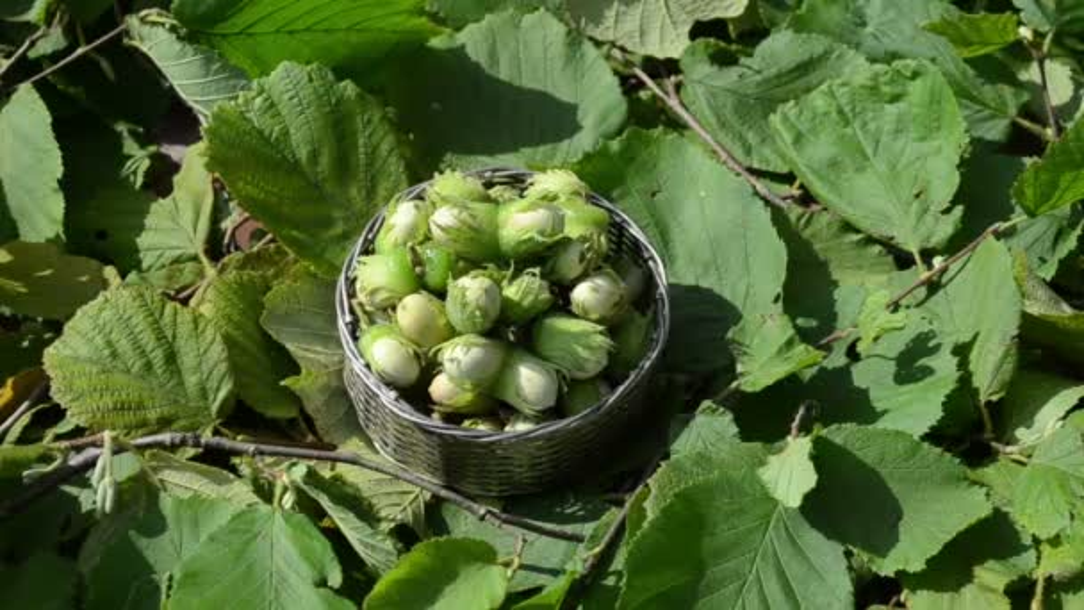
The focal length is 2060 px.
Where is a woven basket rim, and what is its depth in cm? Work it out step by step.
Position in the image: (482, 434)
Edge pixels: (339, 330), (667, 320)
Size in pixels = √((667 - 339)² + (330 - 320)²) = 328 px
Physical size ≈ 11.6 cm
Depth = focal length · physical size / size in pixels = 2060 · 11.6 / 328 = 72.9 cm
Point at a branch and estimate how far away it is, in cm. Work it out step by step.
Position in the image: (929, 275)
Edge pixels: (819, 346), (1022, 218)
Size in pixels = √((1022 - 819)² + (346 - 218)²) = 240 px
Physical size ≈ 9.4 cm
Depth = focal length · physical size / size in pixels = 2060 · 9.4 / 240 = 80.7 cm
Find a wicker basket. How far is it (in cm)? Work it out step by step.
Position in the image: (503, 448)
Edge pixels: (364, 427), (660, 352)
Size in pixels = √((660 - 364)² + (427 - 352)²) = 305 px
Physical size ≈ 11.0 cm
Depth = focal length · physical size / size in pixels = 2060 · 11.0 / 305 = 74.3 cm
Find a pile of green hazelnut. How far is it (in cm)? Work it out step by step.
Position in the image: (500, 302)
Edge pixels: (353, 288), (649, 316)
Size in pixels = √((649 - 353)² + (316 - 288)²) = 297 px
Physical size ≈ 10.5 cm
Depth = focal length · physical size / size in pixels = 2060 · 10.5 / 297 = 72.8 cm
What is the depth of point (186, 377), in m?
0.787
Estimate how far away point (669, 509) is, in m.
0.724
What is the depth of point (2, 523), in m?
0.761
